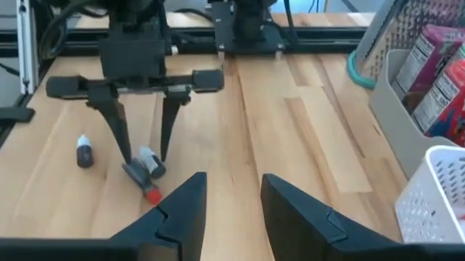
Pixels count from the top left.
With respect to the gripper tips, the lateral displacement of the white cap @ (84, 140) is 0.18 metres to the left.
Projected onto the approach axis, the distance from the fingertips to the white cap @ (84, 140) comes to 0.24 metres.
